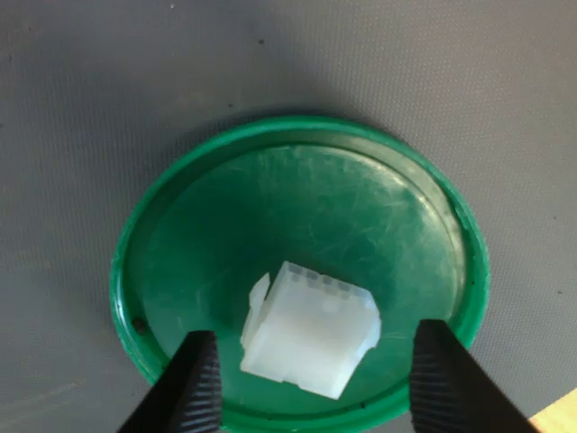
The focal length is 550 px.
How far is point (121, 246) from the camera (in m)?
0.122
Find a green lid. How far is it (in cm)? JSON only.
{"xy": [307, 198], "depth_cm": 12.1}
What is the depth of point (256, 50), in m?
0.110
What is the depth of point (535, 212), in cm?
12.9
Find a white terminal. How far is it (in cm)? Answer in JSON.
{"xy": [311, 329], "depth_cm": 12.3}
